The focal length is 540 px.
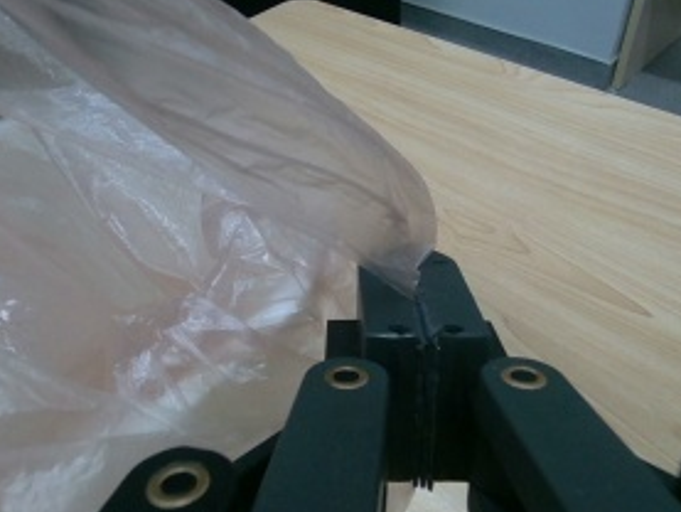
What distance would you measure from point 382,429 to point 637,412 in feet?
0.745

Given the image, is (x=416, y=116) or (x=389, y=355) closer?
(x=389, y=355)

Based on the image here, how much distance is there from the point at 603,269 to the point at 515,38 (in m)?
1.465

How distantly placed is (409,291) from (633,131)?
0.359m

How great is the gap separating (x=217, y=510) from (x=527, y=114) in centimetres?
40.9

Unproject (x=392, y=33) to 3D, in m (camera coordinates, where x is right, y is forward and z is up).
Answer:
(0.051, 0.523, 0.219)

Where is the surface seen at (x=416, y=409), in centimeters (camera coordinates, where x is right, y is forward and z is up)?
(1.1, 8.0, -2.3)

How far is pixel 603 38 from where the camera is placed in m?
1.392

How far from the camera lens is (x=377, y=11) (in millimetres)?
1591

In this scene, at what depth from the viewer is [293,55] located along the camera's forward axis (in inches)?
20.23

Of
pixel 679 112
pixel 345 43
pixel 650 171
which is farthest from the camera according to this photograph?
pixel 679 112

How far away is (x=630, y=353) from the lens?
25.9 centimetres

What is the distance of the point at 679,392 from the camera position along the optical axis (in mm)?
243

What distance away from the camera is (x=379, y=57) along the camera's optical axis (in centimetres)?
49.2

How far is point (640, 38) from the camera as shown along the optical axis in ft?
4.532

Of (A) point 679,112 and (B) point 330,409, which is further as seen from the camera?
(A) point 679,112

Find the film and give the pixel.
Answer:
(394, 249)

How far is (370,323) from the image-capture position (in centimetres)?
8.4
